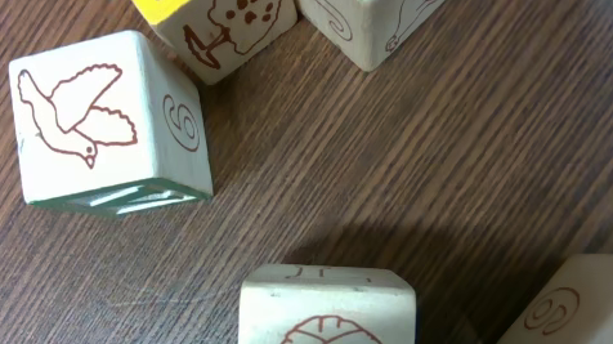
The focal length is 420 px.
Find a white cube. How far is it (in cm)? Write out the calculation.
Pixel: (106, 102)
Endpoints: (17, 138), (199, 111)
Apparent size = sqrt((199 - 17)**2 + (138 - 111)**2) = 184 px
True size ~ 3.8 cm
Depth = focal length * true size / apparent size = 420 * 3.8 / 184 = 8.7 cm
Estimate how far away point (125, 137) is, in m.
0.080
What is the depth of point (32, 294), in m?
0.114
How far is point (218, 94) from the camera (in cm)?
11.0
